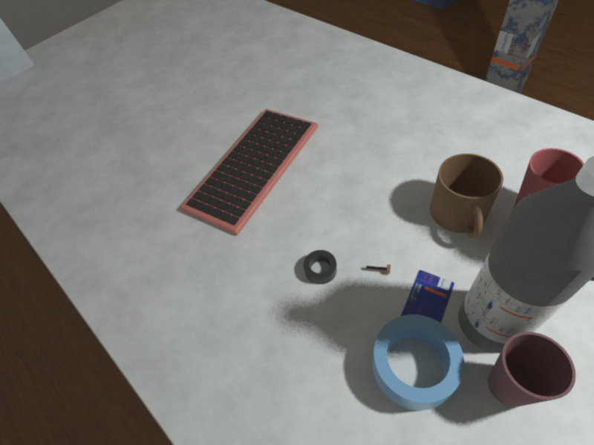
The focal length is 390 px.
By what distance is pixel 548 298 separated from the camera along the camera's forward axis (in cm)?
37.9

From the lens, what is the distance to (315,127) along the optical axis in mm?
810

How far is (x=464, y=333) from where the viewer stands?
0.538 metres

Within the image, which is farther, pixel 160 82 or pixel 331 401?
pixel 160 82

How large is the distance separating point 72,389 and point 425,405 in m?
1.150

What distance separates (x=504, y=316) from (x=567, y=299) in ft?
0.221

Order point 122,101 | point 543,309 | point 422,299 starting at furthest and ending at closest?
point 122,101, point 422,299, point 543,309

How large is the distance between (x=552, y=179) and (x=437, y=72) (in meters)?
0.393

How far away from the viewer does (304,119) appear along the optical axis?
81.8 cm

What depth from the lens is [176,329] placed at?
59.6 cm

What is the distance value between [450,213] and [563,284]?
0.261 metres

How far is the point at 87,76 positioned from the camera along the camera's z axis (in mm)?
1050

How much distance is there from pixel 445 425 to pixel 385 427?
72mm

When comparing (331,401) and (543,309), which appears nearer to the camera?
(543,309)

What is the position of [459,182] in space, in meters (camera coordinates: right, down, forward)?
(0.277, -0.069, 0.661)

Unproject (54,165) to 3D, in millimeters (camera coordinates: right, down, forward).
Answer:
(-531, -124, 853)

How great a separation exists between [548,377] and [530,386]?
0.043 metres

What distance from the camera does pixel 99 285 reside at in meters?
0.659

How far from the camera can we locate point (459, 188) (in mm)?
673

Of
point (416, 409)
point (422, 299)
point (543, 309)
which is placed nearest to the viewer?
point (543, 309)

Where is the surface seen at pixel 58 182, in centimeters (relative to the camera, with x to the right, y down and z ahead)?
(-50.3, -8.5, 82.1)

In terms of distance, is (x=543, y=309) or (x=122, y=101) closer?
(x=543, y=309)

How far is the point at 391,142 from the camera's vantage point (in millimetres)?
769
